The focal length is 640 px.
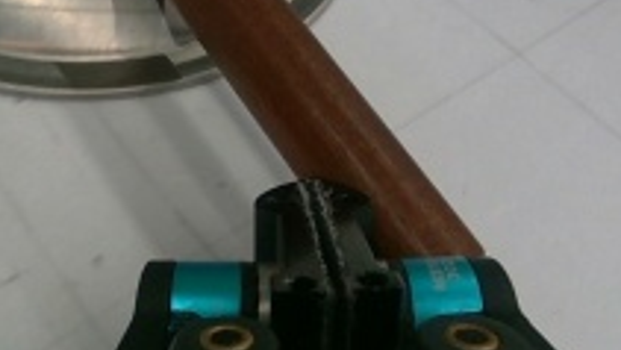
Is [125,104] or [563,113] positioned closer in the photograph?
[125,104]

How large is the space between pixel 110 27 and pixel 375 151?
7.6 centimetres

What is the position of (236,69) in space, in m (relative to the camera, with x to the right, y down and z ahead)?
(-0.013, -0.018, 0.108)

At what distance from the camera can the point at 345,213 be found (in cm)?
9.3

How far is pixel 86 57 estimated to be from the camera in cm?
13.9

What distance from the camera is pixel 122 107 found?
13.7cm

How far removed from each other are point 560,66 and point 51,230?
0.436 feet

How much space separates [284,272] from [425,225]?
0.03m

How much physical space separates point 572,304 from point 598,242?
0.72 inches

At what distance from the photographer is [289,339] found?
0.250 ft

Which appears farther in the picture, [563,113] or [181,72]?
[563,113]

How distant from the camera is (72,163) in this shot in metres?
0.13

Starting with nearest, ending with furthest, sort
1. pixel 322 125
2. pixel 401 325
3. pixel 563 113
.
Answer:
pixel 401 325, pixel 322 125, pixel 563 113

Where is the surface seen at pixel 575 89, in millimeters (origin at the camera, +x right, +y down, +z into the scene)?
(66, -21, 170)

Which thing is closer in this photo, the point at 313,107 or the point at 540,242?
the point at 313,107

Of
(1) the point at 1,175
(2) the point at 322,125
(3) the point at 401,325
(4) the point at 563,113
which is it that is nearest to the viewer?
(3) the point at 401,325

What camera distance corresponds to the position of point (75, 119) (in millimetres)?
133

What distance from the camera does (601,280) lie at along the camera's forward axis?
138 mm

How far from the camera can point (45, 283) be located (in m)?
0.11

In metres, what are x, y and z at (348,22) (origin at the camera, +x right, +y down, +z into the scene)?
(0.009, -0.039, 0.168)

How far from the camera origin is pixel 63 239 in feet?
0.38

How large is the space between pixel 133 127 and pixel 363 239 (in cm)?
6.9

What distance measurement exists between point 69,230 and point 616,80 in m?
0.14
